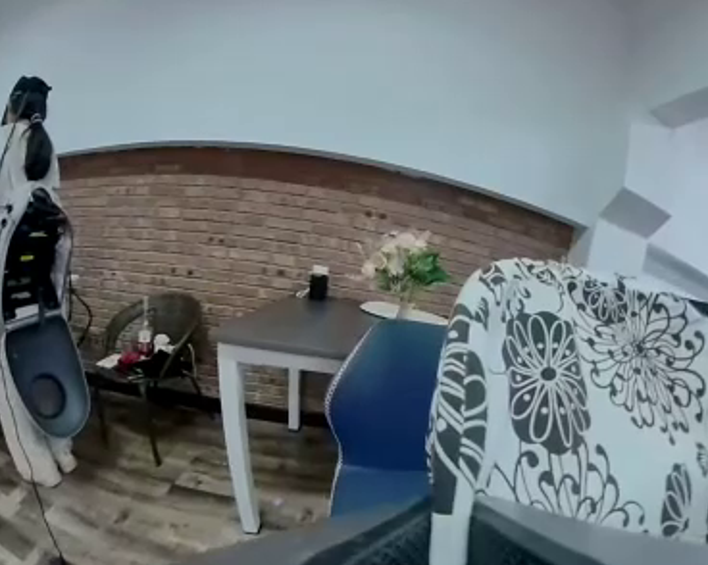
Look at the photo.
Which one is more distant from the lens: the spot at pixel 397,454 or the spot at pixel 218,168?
The spot at pixel 218,168 is farther.

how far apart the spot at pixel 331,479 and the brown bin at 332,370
I don't see any brown bin in this image.

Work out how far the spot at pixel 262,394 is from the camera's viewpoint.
165.9 cm or so.

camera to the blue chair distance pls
I'd estimate 67.6 cm.

